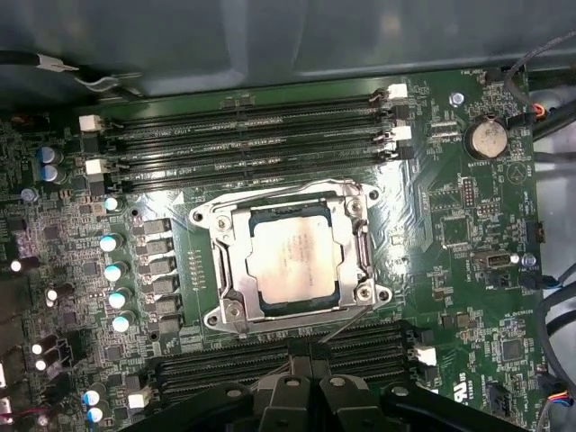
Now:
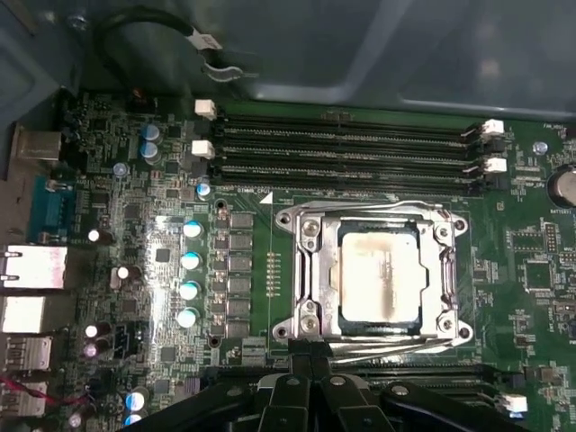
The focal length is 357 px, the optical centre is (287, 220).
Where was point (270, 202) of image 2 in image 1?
[182, 202]
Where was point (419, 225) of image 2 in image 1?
[330, 204]
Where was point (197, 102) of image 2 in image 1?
[81, 119]
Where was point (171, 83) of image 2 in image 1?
[54, 98]
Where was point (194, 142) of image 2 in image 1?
[87, 163]
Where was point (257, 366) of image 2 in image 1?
[196, 351]
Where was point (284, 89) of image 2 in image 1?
[175, 82]
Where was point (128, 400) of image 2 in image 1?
[85, 398]
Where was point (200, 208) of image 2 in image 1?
[115, 219]
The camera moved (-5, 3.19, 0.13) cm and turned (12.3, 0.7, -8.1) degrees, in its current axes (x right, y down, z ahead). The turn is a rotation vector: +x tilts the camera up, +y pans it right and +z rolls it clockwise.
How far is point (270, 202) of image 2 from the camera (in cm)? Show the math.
Same point in image 1: (182, 202)
Lens distortion: small
With the camera's turn undone = (182, 202) rotated by (-12.3, -0.7, 8.1) degrees = (175, 264)
Parallax in x = 175 - 270 = -95 px
Pixels from centre = 175 - 287 = -112 px
Depth = (focal length * move right - pixels from centre * move ahead) / parallax = (357 * (-5) - (-112) * 0.13) / (-95) = (-1785 - (-14.56)) / (-95) = -1770.44 / (-95) = 18.6 cm
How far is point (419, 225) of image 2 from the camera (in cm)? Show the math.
Same point in image 1: (330, 204)
Lens distortion: small
With the camera's turn undone = (330, 204) rotated by (-12.3, -0.7, 8.1) degrees = (323, 287)
Parallax in x = 323 - 419 = -96 px
Pixels from centre = 323 - 287 = 36 px
Depth = (focal length * move right - pixels from centre * move ahead) / parallax = (357 * (-5) - 36 * 0.13) / (-96) = (-1785 - 4.68) / (-96) = -1789.68 / (-96) = 18.6 cm
